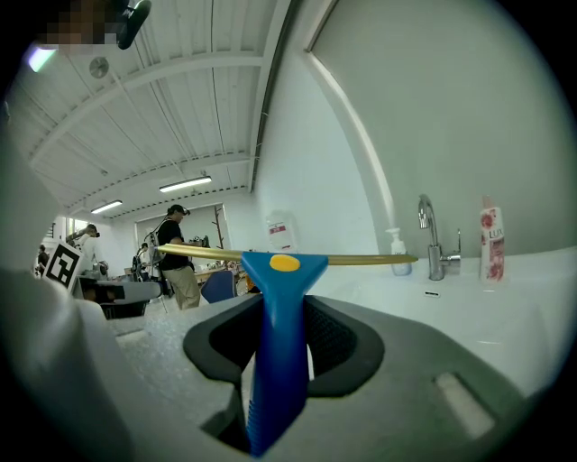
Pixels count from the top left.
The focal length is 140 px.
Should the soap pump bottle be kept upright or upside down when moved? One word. Upright
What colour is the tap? The tap is silver.
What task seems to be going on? The gripper seems to be holding a squeegee-like tool beside a sink, perhaps to wipe a surface.
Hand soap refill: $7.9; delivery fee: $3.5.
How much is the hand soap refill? The hand soap refill costs $7.9.
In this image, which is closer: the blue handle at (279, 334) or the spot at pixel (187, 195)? The blue handle at (279, 334)
